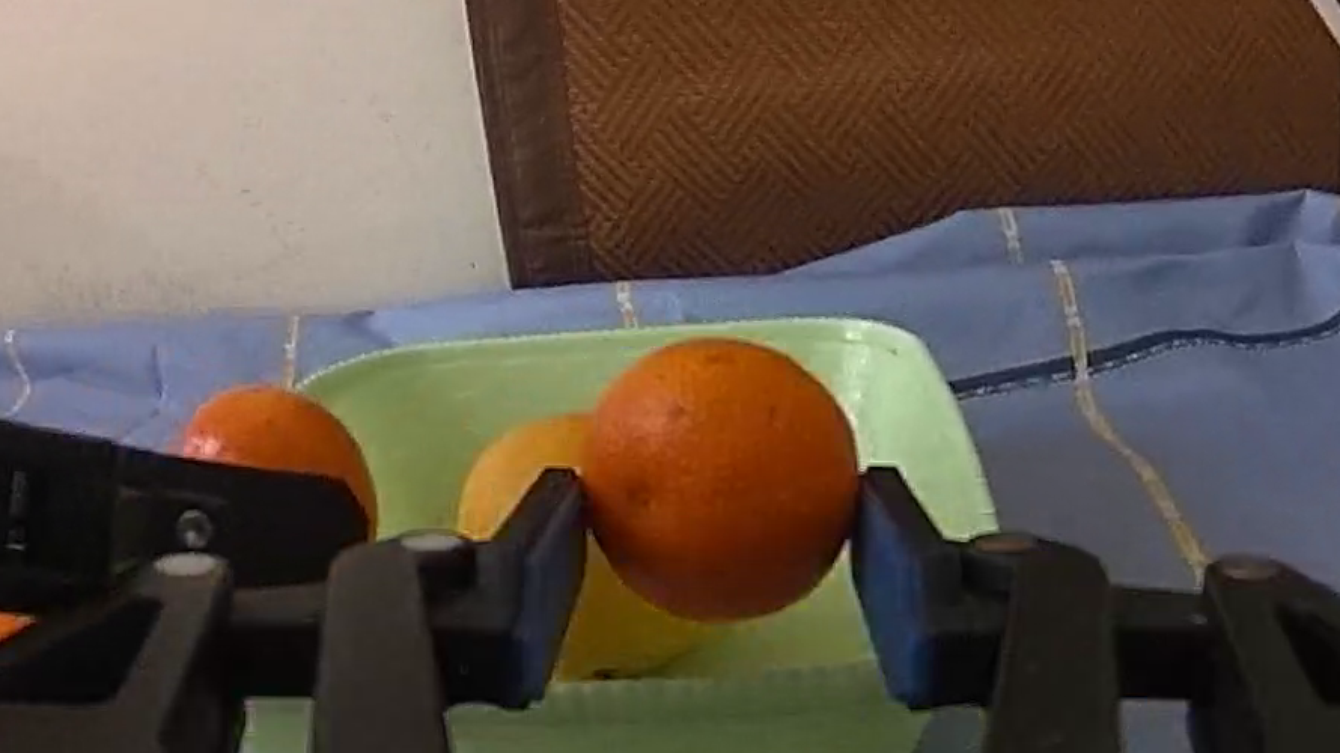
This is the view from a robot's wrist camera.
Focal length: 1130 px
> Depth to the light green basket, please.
About 15.6cm
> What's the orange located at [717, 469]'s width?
About 3.3cm
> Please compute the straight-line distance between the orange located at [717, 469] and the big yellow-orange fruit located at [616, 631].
About 10.3cm
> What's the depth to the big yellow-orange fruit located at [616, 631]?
About 21.3cm
